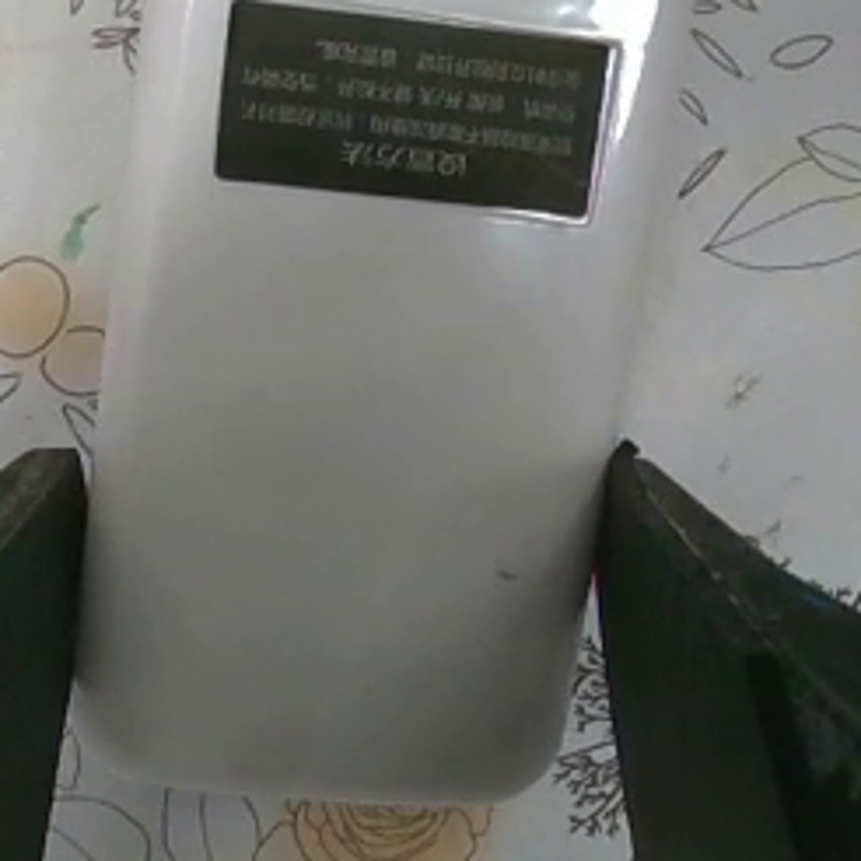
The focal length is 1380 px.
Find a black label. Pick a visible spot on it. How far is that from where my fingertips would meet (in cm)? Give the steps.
Where the fingertips would meet: pixel (341, 486), depth: about 14.9 cm
Black label: pixel (348, 99), depth: about 13.1 cm
Forward = object depth - fingertip depth = 13.1 - 14.9 = -1.8 cm
Right of the fingertips: about 0.1 cm
Down from the fingertips: about -3.9 cm
Total distance = sqrt(forward^2 + right^2 + down^2) = sqrt((-1.8)^2 + 0.1^2 + (-3.9)^2) = 4.3 cm
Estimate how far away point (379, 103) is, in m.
0.13
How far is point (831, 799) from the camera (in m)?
0.07
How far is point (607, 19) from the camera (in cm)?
13.2
